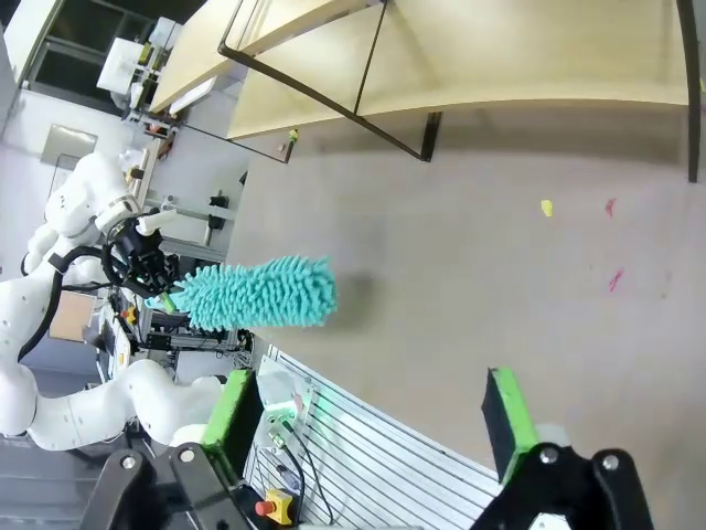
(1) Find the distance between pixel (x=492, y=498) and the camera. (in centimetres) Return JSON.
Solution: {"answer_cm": 56.9}
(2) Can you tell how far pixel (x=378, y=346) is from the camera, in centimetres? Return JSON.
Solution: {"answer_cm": 61.9}
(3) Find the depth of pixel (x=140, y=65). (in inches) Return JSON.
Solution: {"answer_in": 133.6}
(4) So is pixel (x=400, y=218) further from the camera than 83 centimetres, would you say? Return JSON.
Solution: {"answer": false}
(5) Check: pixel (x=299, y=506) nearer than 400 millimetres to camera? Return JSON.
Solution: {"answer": false}
